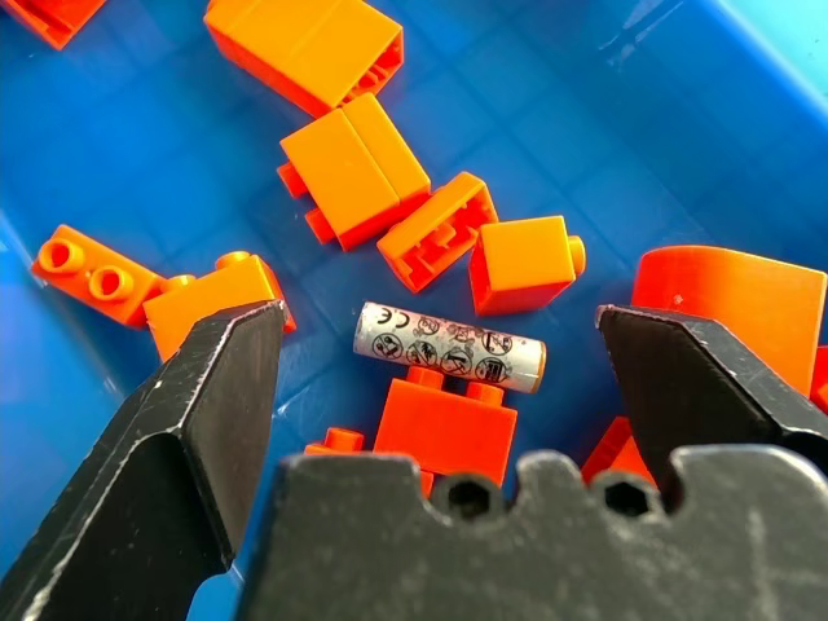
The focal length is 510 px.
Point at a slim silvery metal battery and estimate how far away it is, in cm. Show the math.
Pixel: (395, 335)
Endpoints: (357, 326), (544, 369)
Size in pixels = sqrt((544 - 357)^2 + (369 - 326)^2) = 192 px
Actual size ≈ 4.7 cm
Distance = focal length * actual size / size in pixels = 510 * 4.7 / 192 = 12.5 cm
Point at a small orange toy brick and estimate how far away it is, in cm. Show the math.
Pixel: (79, 265)
Endpoints: (42, 246), (144, 301)
Size in pixels = sqrt((144 - 42)^2 + (301 - 246)^2) = 116 px
Actual size ≈ 3.1 cm
Distance = focal length * actual size / size in pixels = 510 * 3.1 / 116 = 13.6 cm
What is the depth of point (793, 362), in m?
0.109
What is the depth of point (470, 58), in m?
0.164
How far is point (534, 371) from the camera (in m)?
0.126
